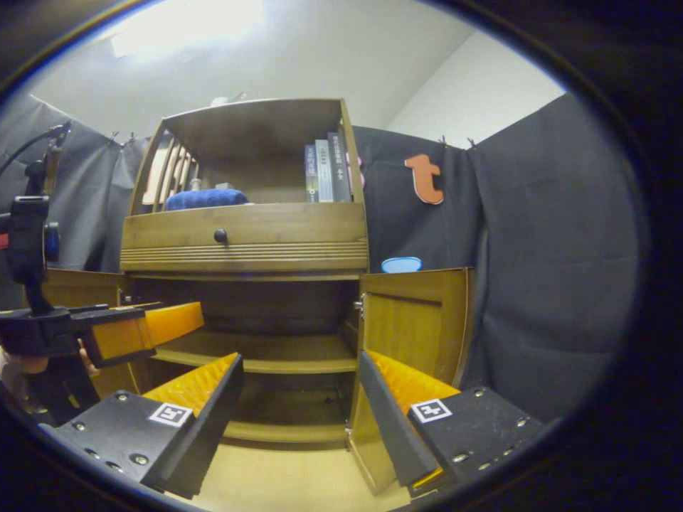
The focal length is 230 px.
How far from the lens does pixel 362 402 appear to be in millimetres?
386

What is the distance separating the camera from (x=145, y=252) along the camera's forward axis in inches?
13.21

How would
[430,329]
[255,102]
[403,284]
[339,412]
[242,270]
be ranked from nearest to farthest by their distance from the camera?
[430,329] < [403,284] < [242,270] < [255,102] < [339,412]

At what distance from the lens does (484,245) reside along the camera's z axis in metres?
0.928

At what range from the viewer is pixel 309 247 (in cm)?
40.5

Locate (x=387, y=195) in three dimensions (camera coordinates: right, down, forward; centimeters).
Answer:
(19.7, -27.9, 90.3)

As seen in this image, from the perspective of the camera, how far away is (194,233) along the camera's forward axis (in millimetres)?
371

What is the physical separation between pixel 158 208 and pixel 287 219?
1.509 ft

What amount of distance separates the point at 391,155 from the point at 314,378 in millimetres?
1102

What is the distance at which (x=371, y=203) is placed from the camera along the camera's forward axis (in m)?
0.892

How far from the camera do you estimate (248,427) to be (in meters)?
0.435

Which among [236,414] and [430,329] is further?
[236,414]

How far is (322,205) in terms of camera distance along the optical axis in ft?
1.411

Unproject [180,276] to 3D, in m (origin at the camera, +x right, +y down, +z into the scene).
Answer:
(-0.307, 0.044, 0.355)

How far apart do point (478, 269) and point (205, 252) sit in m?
1.050

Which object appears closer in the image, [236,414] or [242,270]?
[242,270]

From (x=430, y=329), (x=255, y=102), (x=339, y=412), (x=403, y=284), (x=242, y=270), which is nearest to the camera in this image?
(x=430, y=329)

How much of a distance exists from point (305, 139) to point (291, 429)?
3.451 ft

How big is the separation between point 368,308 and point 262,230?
9.98 inches

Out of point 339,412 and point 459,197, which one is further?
point 459,197

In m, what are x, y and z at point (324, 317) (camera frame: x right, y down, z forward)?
(-0.047, 0.214, 0.673)

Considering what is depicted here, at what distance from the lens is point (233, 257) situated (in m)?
0.378

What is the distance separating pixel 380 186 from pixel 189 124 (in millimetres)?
778
